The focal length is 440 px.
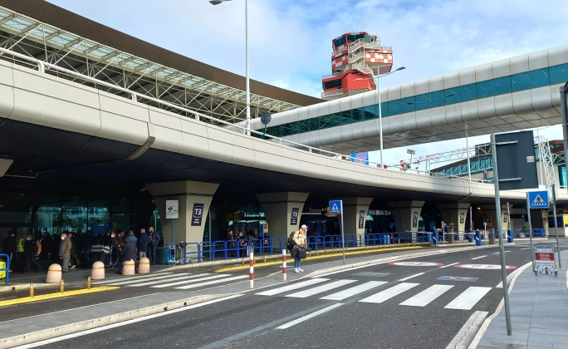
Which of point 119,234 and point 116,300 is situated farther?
point 119,234

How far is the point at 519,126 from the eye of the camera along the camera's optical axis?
40.8 m

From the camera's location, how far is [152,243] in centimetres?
2083

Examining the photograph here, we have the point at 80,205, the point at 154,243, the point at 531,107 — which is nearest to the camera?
the point at 154,243

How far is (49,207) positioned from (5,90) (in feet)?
52.8

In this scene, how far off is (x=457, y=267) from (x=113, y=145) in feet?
47.2

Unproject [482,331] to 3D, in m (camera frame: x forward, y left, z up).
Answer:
(7.62, -3.39, -2.69)

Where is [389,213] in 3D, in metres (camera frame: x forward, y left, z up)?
(54.93, -13.07, -4.78)

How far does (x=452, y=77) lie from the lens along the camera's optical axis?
133 ft

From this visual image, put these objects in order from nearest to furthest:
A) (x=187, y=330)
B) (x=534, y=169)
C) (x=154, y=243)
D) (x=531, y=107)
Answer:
(x=534, y=169), (x=187, y=330), (x=154, y=243), (x=531, y=107)

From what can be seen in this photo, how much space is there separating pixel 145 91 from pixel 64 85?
38.3 meters

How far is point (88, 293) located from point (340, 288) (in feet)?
23.9

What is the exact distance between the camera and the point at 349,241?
3706 cm

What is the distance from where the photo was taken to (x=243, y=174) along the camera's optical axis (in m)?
21.8

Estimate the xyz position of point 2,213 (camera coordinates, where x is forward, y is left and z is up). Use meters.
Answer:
(22.27, 14.34, -2.01)

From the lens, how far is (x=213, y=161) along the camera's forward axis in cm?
1787

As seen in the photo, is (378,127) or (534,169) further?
(378,127)

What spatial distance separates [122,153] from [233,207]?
23.4 meters

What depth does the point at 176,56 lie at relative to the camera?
41597 mm

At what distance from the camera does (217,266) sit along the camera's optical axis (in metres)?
21.6

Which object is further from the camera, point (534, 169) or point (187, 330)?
point (187, 330)

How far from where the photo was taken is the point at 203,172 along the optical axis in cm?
2010

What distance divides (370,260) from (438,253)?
28.1 feet
